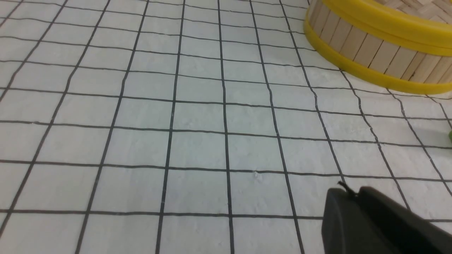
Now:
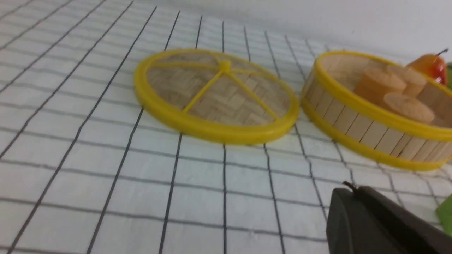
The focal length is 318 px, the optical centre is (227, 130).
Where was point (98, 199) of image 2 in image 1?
[95, 153]
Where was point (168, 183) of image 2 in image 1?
[167, 130]
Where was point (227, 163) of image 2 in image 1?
[227, 103]
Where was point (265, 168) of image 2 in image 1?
[268, 105]
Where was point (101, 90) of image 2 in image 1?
[88, 35]
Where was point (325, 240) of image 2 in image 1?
[331, 173]
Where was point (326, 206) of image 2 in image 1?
[333, 140]
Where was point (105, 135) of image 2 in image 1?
[96, 85]
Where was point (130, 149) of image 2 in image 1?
[123, 97]
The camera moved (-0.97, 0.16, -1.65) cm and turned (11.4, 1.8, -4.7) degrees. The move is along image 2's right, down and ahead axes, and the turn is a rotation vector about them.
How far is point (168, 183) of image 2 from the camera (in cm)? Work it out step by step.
In image 1: (167, 130)
Lens distortion: small
Corrected for the turn = (167, 130) rotated by (-11.4, -1.8, 4.7) degrees = (153, 189)
Parallax in x = 153 - 168 = -15 px
Pixels from centre = 153 - 227 = -74 px
Depth = (focal length * move right - pixels from centre * move ahead) / parallax = (318 * (-0.97) - (-74) * (-1.65)) / (-15) = (-308.46 - 122.1) / (-15) = -430.56 / (-15) = 28.7 cm
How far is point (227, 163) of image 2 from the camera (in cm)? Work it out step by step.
In image 1: (227, 103)
Lens distortion: small
Corrected for the turn = (227, 103) rotated by (-11.4, -1.8, 4.7) degrees = (217, 166)
Parallax in x = 217 - 227 = -10 px
Pixels from centre = 217 - 227 = -10 px
Depth = (focal length * move right - pixels from centre * move ahead) / parallax = (318 * (-0.97) - (-10) * (-1.65)) / (-10) = (-308.46 - 16.5) / (-10) = -324.96 / (-10) = 32.5 cm
